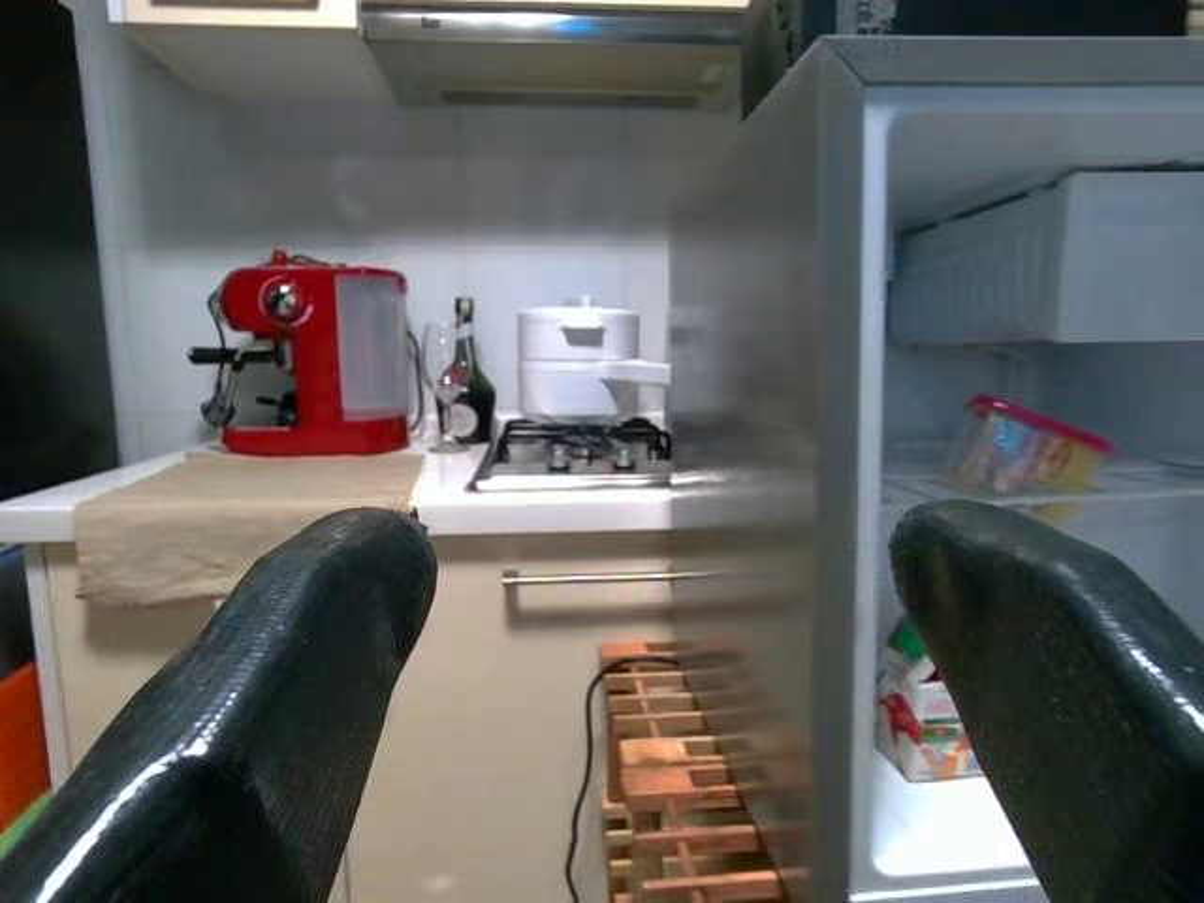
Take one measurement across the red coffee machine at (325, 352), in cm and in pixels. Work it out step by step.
Physical span: about 30.4 cm
Edge pixels: (189, 352), (405, 352)
Apparent span = 405 - 189 = 216 px
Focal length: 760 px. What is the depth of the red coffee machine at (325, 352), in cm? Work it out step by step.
Distance = focal length * physical span / apparent span = 760 * 30.4 / 216 = 107.0 cm
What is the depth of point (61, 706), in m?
0.763
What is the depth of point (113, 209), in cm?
115.5
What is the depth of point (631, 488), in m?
0.799
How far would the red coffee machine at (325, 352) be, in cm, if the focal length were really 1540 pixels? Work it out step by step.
Distance = focal length * physical span / apparent span = 1540 * 30.4 / 216 = 216.7 cm
